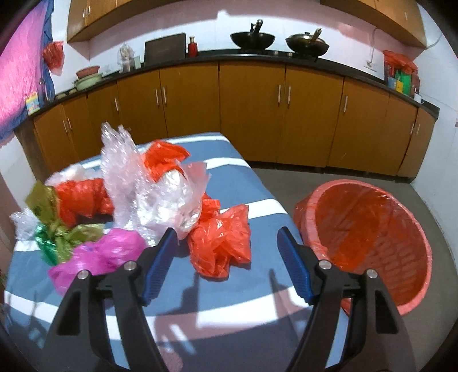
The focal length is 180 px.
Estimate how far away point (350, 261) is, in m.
0.341
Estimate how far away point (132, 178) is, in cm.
19.2
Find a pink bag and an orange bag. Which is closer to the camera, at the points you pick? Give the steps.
Pink bag: at (94, 257), depth ≈ 10.9 cm
Orange bag: at (220, 246), depth ≈ 15.3 cm
Compare the depths: 10.9 < 15.3
Answer: pink bag
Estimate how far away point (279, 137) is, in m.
1.063
